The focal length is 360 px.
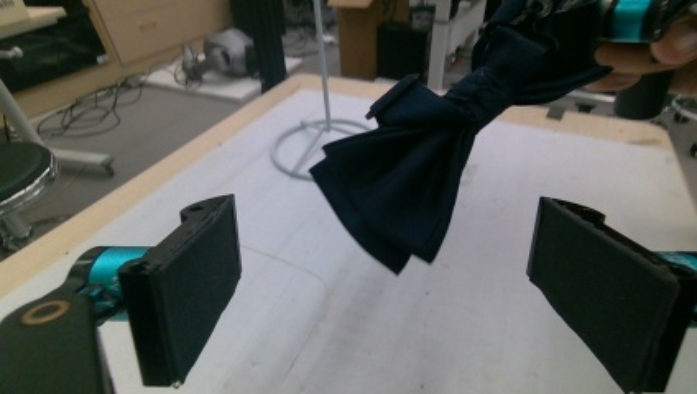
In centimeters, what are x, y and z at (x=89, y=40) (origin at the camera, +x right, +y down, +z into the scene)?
(-159.3, -96.5, 217.6)

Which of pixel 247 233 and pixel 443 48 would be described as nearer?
pixel 247 233

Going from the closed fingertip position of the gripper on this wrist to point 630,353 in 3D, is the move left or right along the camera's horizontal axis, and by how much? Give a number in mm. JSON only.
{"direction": "right", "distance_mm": 36}

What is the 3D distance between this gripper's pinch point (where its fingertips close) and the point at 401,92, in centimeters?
5.3

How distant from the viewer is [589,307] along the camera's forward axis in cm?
6.7

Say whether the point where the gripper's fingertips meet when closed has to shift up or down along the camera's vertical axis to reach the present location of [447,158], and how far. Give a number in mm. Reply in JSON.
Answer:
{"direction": "up", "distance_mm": 21}

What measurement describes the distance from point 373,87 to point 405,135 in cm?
49.6

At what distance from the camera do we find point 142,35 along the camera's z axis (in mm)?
2396

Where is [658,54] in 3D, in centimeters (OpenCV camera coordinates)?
(15.3, -7.0, 17.6)

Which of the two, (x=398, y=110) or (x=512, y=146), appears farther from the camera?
(x=512, y=146)

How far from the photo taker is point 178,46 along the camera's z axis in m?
2.629

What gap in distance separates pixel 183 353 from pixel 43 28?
2.729 m

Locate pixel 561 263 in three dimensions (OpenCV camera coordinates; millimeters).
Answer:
(45, 14, 75)

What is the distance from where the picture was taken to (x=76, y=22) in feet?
6.882

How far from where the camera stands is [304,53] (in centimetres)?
272.5

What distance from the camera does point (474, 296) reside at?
269 mm

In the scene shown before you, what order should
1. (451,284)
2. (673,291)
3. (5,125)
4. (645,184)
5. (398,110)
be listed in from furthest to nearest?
1. (5,125)
2. (645,184)
3. (451,284)
4. (398,110)
5. (673,291)

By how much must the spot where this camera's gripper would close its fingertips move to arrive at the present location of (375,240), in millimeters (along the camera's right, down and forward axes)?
(0, 7, 8)

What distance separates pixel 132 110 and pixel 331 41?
1488 mm

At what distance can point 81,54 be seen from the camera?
7.107 ft

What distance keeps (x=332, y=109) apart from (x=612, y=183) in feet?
1.168

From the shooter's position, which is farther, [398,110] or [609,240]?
[398,110]

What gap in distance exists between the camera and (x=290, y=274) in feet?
0.955

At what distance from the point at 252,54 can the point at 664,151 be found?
7.182 ft

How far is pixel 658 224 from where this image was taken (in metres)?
0.320

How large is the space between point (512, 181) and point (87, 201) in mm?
1613

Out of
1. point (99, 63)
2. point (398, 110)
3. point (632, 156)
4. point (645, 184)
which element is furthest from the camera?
point (99, 63)
